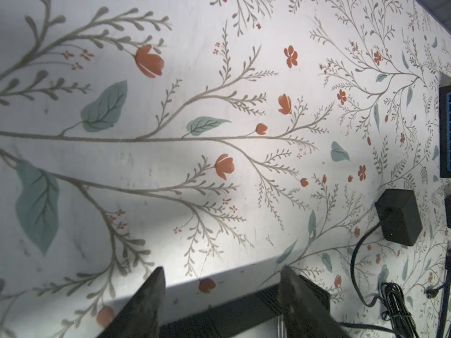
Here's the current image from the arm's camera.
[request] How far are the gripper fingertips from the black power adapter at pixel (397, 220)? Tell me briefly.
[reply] My estimate: 227 millimetres.
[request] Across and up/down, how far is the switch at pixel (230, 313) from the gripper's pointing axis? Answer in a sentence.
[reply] To line the gripper up with the switch at pixel (230, 313) in its own frame, it should move 6 millimetres right and 47 millimetres down.
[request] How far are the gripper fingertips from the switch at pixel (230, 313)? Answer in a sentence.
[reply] The fingertips are 48 millimetres from the switch at pixel (230, 313).
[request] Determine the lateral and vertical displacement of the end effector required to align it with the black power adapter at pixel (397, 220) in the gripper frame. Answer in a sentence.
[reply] Aligning the claw with the black power adapter at pixel (397, 220) in the gripper's own frame takes 196 millimetres right and 55 millimetres down.
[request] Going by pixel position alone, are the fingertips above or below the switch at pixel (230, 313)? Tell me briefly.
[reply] The fingertips appear above the switch at pixel (230, 313) in the picture.
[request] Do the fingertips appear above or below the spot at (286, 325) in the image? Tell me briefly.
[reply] In the image, the fingertips are above the spot at (286, 325).
